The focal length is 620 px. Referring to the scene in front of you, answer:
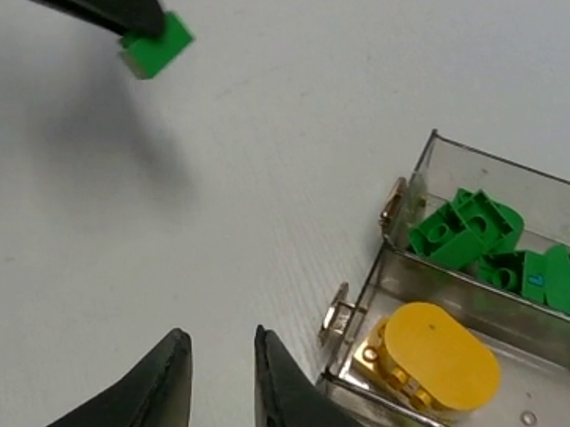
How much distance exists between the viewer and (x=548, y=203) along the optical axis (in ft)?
1.224

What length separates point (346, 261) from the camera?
40.2 cm

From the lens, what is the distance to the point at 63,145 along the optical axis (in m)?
0.458

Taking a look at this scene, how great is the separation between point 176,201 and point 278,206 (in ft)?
0.234

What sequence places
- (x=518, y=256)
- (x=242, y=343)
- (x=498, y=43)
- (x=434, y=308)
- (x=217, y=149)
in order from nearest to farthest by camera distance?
1. (x=434, y=308)
2. (x=518, y=256)
3. (x=242, y=343)
4. (x=217, y=149)
5. (x=498, y=43)

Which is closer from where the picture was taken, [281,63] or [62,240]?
[62,240]

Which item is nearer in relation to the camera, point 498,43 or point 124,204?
point 124,204

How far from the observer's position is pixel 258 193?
430 millimetres

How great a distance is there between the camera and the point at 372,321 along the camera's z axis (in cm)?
37.8

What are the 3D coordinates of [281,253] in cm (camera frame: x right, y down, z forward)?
(-0.2, 2.7, 40.7)

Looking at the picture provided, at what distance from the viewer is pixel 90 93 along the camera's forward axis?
1.573ft

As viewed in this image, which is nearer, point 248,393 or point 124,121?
point 248,393

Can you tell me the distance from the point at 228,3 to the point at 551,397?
0.378 metres

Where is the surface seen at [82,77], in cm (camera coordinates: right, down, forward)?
(-16.0, -10.6, 48.7)

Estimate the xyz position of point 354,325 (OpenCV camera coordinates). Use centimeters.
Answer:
(4.0, 6.6, 35.8)

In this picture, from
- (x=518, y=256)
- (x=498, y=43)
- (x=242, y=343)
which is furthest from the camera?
(x=498, y=43)

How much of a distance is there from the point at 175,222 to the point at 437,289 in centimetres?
18.0

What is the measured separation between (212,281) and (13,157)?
0.187 meters

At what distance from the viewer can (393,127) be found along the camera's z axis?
45.0cm

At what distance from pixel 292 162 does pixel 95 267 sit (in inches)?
6.10

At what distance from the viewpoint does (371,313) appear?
1.251 feet

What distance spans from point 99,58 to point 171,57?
19.6 centimetres

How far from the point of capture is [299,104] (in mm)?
464
